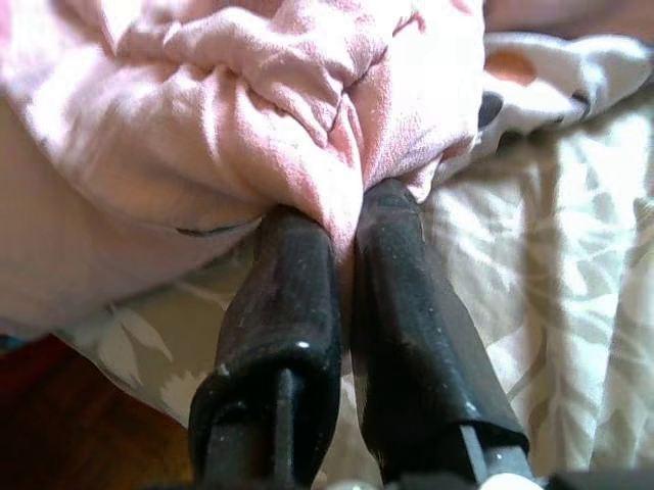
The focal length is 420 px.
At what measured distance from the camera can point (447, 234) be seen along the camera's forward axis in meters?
0.20

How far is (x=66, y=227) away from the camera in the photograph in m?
0.17

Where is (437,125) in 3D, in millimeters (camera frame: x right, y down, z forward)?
(26, -27, 93)

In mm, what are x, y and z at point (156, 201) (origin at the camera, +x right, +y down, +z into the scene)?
(-42, -10, 103)

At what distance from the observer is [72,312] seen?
0.21 meters

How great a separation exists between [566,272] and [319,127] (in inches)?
6.30

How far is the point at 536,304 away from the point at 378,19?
15.0 cm

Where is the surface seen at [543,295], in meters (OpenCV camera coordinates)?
(0.100, 0.024, 0.184)

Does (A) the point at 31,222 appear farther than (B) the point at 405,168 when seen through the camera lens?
Yes

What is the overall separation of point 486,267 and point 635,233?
0.251 feet

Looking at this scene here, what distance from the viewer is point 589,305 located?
179 mm

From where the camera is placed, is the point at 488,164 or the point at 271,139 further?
the point at 488,164

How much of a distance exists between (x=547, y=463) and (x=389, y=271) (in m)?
0.15

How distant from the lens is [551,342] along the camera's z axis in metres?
0.18

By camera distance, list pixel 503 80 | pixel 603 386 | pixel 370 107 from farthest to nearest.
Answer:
pixel 503 80
pixel 603 386
pixel 370 107

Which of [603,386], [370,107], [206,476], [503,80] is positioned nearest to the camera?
[206,476]

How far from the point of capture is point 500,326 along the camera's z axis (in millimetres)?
183

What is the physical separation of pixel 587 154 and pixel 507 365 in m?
0.12

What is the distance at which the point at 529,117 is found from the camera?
0.672 ft

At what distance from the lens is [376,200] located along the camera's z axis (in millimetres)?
79

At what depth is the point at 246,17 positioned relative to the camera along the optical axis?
0.09 metres

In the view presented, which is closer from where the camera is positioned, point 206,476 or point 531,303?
point 206,476
